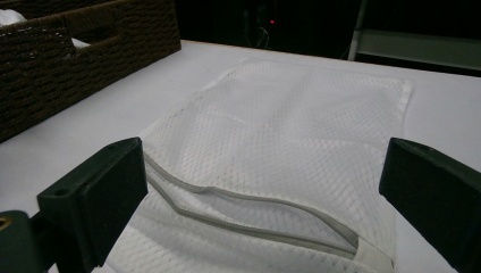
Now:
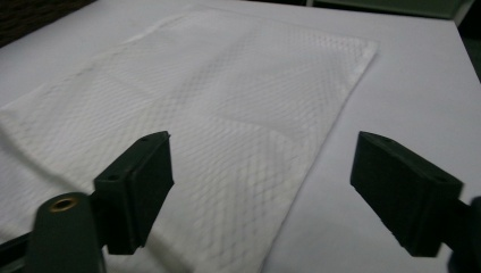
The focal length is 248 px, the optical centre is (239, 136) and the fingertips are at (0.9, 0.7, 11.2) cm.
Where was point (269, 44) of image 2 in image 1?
[322, 85]
